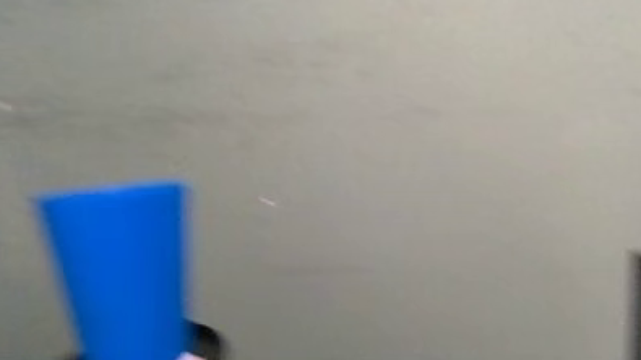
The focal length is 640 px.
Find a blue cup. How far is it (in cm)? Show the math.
Position in the image: (117, 235)
Opposite edges: (65, 291), (186, 274)
Span in the image = √((186 - 65)² + (291 - 274)²) = 122 px
Actual span ≈ 4.9 cm
Distance from the camera = focal length × actual span / span in the image = 640 × 4.9 / 122 = 25.7 cm
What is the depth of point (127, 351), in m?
0.267
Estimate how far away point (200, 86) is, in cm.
72.2
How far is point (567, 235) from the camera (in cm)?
70.3
